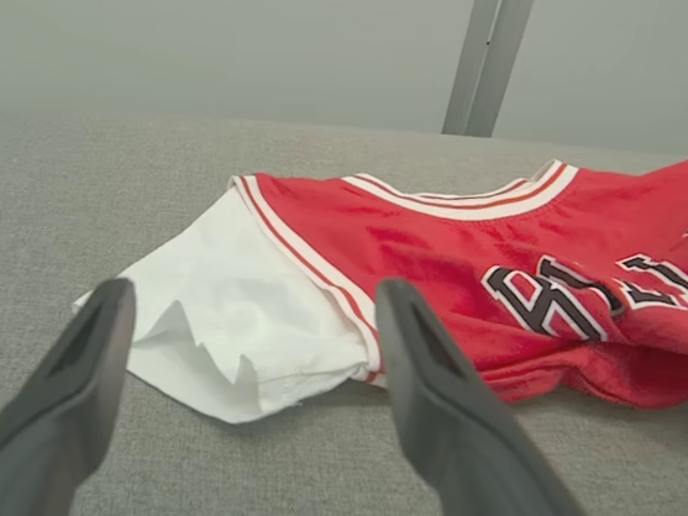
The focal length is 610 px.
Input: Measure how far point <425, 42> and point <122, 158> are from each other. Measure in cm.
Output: Just about 52.8 cm.
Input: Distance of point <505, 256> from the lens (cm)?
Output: 31.9 cm or so.
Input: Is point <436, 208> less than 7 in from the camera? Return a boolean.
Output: False
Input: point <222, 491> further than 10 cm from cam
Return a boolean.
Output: True
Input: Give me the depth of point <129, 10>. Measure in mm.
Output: Around 731 mm.
